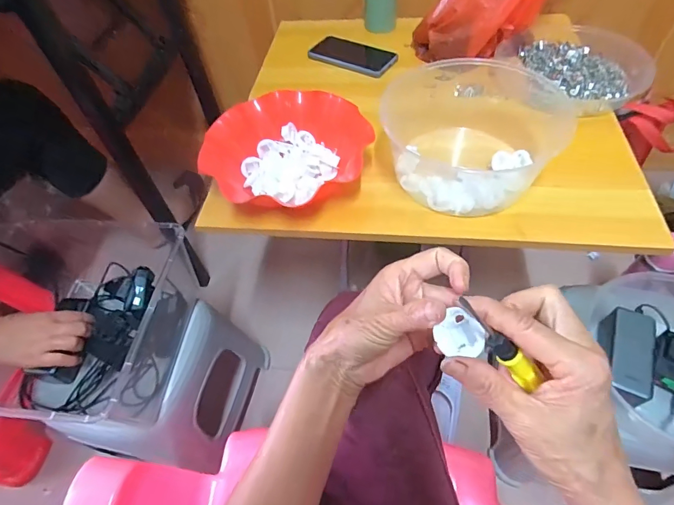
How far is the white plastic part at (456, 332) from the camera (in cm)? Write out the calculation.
Endpoints: (432, 332), (486, 332)
Actual size ≈ 3.3 cm
Apparent size = 486 - 432 = 54 px
Focal length ≈ 400 px
Depth = focal length × actual size / apparent size = 400 × 3.3 / 54 = 24.4 cm
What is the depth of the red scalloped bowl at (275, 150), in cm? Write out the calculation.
Endpoints: (202, 142), (372, 142)
Actual size ≈ 24.1 cm
Apparent size = 372 - 202 = 170 px
Depth = focal length × actual size / apparent size = 400 × 24.1 / 170 = 56.7 cm
